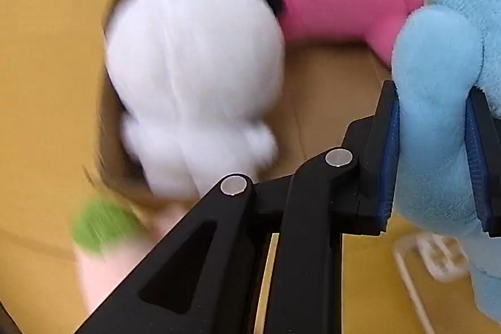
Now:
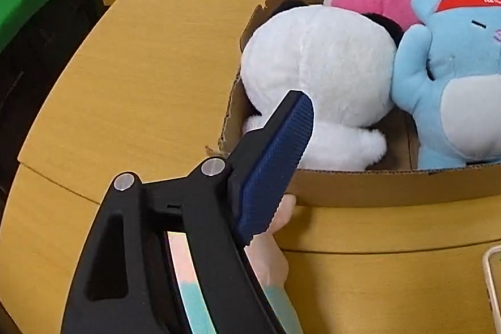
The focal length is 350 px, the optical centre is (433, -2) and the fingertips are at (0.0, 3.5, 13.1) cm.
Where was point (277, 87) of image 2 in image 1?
[145, 86]
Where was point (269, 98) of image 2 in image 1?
[139, 98]
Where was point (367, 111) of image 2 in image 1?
[249, 105]
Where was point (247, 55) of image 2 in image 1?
[110, 45]
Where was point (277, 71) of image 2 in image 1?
[142, 67]
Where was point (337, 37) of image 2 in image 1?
[206, 21]
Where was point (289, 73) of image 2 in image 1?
[156, 68]
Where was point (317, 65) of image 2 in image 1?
[186, 57]
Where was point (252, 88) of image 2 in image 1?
[120, 86]
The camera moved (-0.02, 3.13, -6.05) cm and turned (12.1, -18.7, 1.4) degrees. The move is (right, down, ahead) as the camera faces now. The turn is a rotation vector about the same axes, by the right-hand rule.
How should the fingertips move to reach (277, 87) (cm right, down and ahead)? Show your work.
In image 1: (145, 86)
Lens distortion: too large to triangulate
Depth by eye ~ 27.3 cm
Right of the camera ~ -13.4 cm
Down from the camera ~ 7.6 cm
From the fingertips = (right, down, depth) - fingertips = (-13.4, 7.6, 27.3) - (0.0, 3.5, 13.1) = (-13.4, 4.1, 14.2) cm
Would closing now pinch that exact spot? no
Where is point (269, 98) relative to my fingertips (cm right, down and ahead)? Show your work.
In image 1: (139, 98)
Lens distortion: too large to triangulate
Depth by eye ~ 27.4 cm
Right of the camera ~ -14.4 cm
Down from the camera ~ 8.7 cm
From the fingertips = (right, down, depth) - fingertips = (-14.4, 8.7, 27.4) - (0.0, 3.5, 13.1) = (-14.4, 5.2, 14.3) cm
Would closing now pinch that exact spot? no
